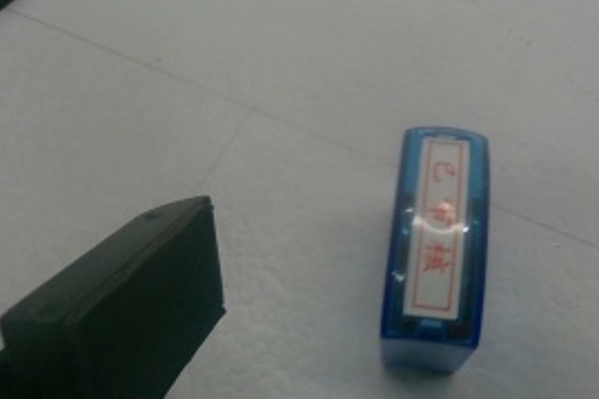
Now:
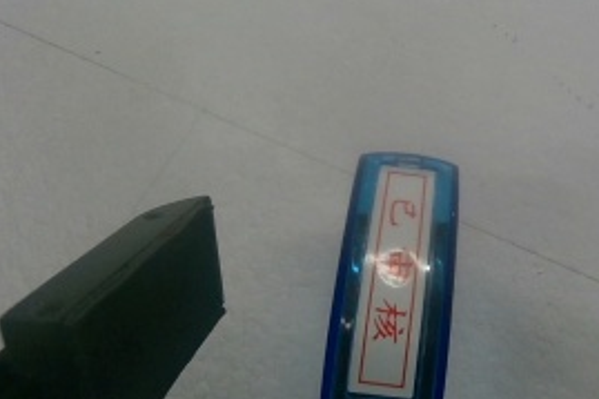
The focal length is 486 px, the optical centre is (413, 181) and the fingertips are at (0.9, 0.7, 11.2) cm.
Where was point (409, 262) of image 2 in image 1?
[451, 211]
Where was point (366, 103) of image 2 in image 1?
[398, 99]
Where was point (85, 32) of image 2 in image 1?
[147, 42]
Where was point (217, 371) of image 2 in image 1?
[272, 332]
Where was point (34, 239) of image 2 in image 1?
[99, 225]
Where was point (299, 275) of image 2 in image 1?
[342, 249]
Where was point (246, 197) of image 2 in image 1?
[293, 182]
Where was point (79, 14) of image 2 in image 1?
[141, 27]
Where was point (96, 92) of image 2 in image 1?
[158, 94]
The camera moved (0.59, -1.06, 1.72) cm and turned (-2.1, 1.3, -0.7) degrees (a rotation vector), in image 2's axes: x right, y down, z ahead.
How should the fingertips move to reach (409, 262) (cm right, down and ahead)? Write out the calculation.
Match in image 1: (451, 211)
Lens distortion: small
Corrected for the turn = (451, 211) rotated by (2.1, -1.3, 0.7) degrees = (440, 194)
Parallax in y = 194 − 262 = -68 px
Pixels from centre = 194 − 181 = 13 px
Depth = (focal length × move down − pixels from centre × move ahead) ÷ parallax = (486 × (-1.06) − 13 × 1.72) ÷ (-68) = (-515.16 − 22.36) ÷ (-68) = -537.52 ÷ (-68) = 7.9 cm
Right of the camera = (x − centre x) × depth ÷ focal length = (409 − 413) × 7.9 ÷ 486 = -0.1 cm
Down from the camera = (y − centre y) × depth ÷ focal length = (262 − 181) × 7.9 ÷ 486 = 1.3 cm
From the fingertips = (right, down, depth) − fingertips = (-0.1, 1.3, 7.9) − (0.9, 0.7, 11.2) = (-1.0, 0.6, -3.3) cm
Is that point where the fingertips would close? maybe
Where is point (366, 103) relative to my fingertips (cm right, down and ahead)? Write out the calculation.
Match in image 1: (398, 99)
Lens distortion: small
Corrected for the turn = (398, 99) rotated by (2.1, -1.3, 0.7) degrees = (388, 80)
Parallax in y = 80 − 103 = -23 px
Pixels from centre = 80 − 181 = -101 px
Depth = (focal length × move down − pixels from centre × move ahead) ÷ parallax = (486 × (-1.06) − (-101) × 1.72) ÷ (-23) = (-515.16 − (-173.72)) ÷ (-23) = -341.44 ÷ (-23) = 14.8 cm
Right of the camera = (x − centre x) × depth ÷ focal length = (366 − 413) × 14.8 ÷ 486 = -1.4 cm
Down from the camera = (y − centre y) × depth ÷ focal length = (103 − 181) × 14.8 ÷ 486 = -2.4 cm
From the fingertips = (right, down, depth) − fingertips = (-1.4, -2.4, 14.8) − (0.9, 0.7, 11.2) = (-2.3, -3.1, 3.6) cm
Is that point where the fingertips would close? no
